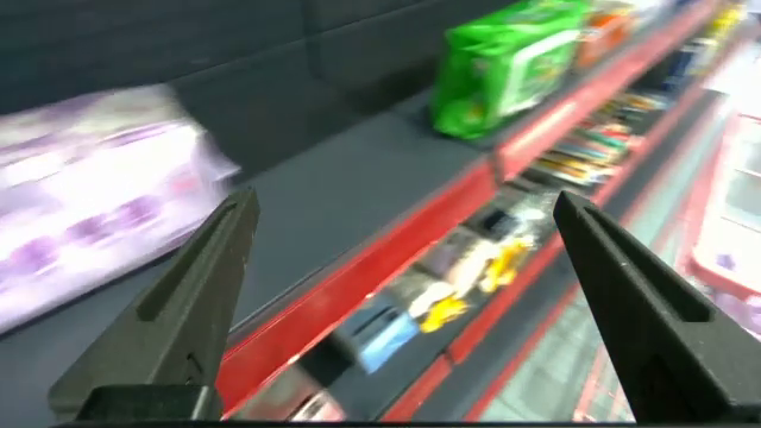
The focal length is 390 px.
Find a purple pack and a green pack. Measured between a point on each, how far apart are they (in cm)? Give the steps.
Purple pack: at (102, 208), depth ≈ 27.7 cm
Green pack: at (511, 60), depth ≈ 37.4 cm
Offset in the image plane ≈ 35.4 cm
Depth offset = 37.4 − 27.7 = 9.7 cm
Total distance = √(offset in the image plane² + depth offset²) = √(35.4² + 9.7²) = 36.7 cm
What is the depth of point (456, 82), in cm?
40.0
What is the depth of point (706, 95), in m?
2.17
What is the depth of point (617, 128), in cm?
120.7
